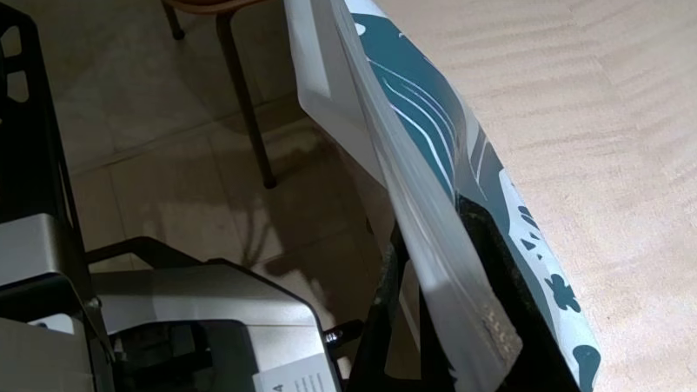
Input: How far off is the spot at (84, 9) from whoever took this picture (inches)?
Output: 52.2 in from the camera.
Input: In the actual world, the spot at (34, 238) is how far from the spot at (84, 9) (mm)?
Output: I'd say 1021 mm.
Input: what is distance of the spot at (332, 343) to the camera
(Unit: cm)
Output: Roughly 75.7 cm.
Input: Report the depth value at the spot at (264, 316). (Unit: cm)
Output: Maybe 74.9 cm.
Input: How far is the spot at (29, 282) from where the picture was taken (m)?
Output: Its depth is about 0.459 m.
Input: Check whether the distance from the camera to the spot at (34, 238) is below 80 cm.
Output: Yes
